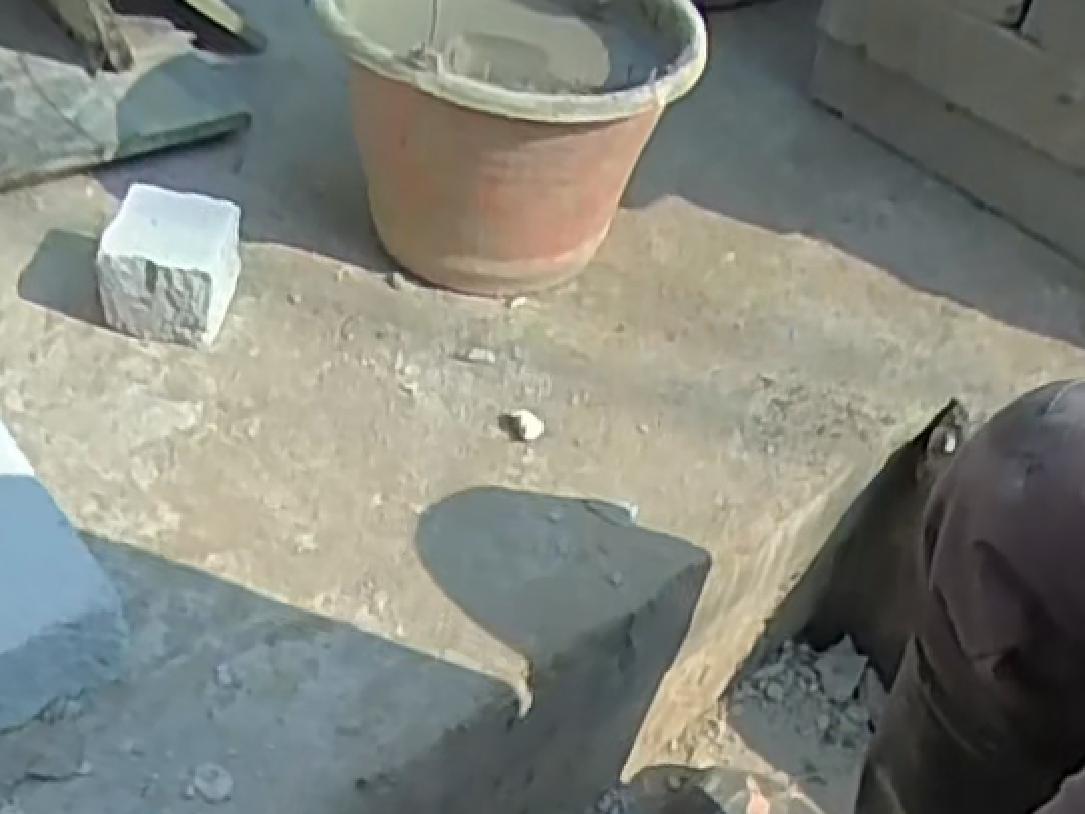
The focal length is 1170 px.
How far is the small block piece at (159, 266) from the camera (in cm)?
87.7
